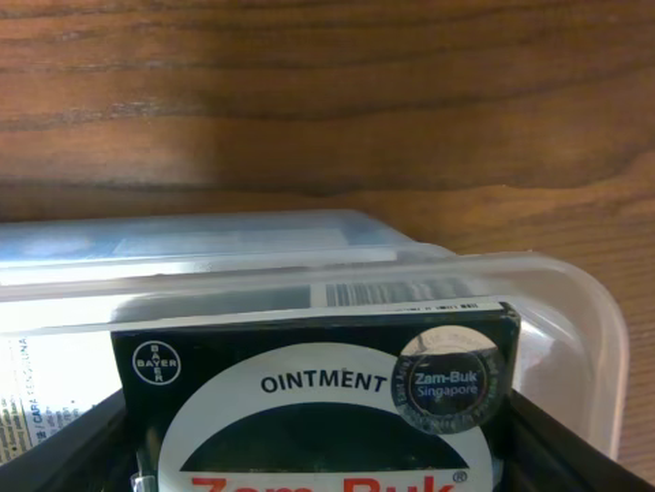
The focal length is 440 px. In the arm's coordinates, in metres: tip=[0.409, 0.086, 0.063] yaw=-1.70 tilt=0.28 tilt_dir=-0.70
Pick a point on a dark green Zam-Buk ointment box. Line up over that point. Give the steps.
Dark green Zam-Buk ointment box: at (299, 383)
Spot straight below the gripper: (319, 407)
Error right in the image ≈ -0.006 m
Error up in the image ≈ 0.018 m
Image right, in the arm's axes = (cos(yaw), sin(yaw)) = (cos(-1.70), sin(-1.70)) = (-0.129, -0.992)
Image up, in the arm's axes = (-sin(yaw), cos(yaw)) = (0.992, -0.129)
Move = error right · image right + error up · image up = -0.006 · (-0.129, -0.992) + 0.018 · (0.992, -0.129) = (0.019, 0.004) m
Goal = tip + move = (0.409, 0.086) + (0.019, 0.004) = (0.428, 0.090) m
Length of the move = √(0.019² + 0.004²) = 0.019 m
Lined up already (within 0.02 m)? 0.019 < 0.02, so yes
